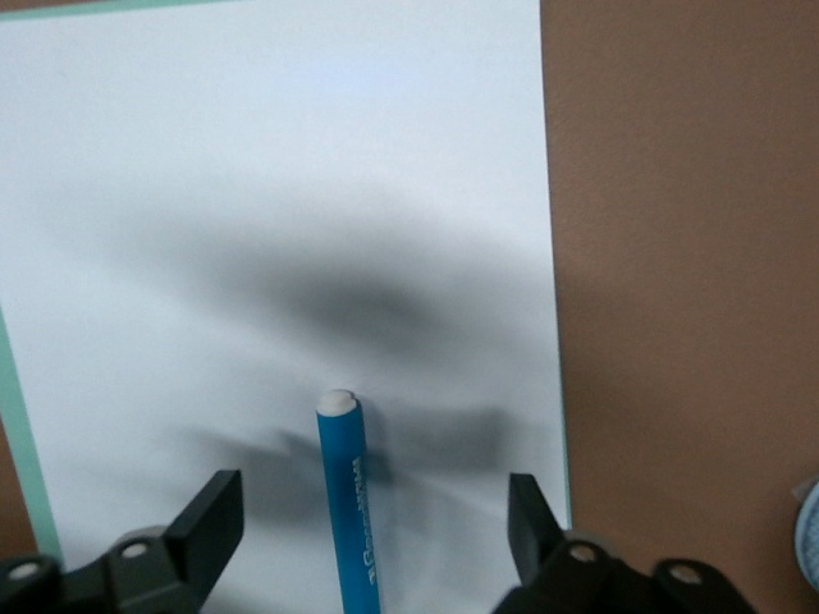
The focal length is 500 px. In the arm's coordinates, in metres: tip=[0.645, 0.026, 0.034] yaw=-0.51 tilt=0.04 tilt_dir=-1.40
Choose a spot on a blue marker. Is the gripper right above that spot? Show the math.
Blue marker: at (339, 409)
Spot straight below the gripper: (382, 444)
Gap right in the picture ≈ -0.016 m
Gap up in the picture ≈ 0.019 m
Picture right, in the arm's axes = (cos(yaw), sin(yaw)) = (cos(-0.51), sin(-0.51)) = (0.873, -0.488)
Picture up, in the arm's axes = (-sin(yaw), cos(yaw)) = (0.488, 0.873)
Move = gap right · picture right + gap up · picture up = -0.016 · (0.873, -0.488) + 0.019 · (0.488, 0.873) = (-0.005, 0.024) m
New position = tip + move = (0.645, 0.026) + (-0.005, 0.024) = (0.640, 0.050) m
Length of the move = √((-0.005)² + 0.024²) = 0.025 m
Lined up (within 0.02 m)? 0.025 ≥ 0.02, so no
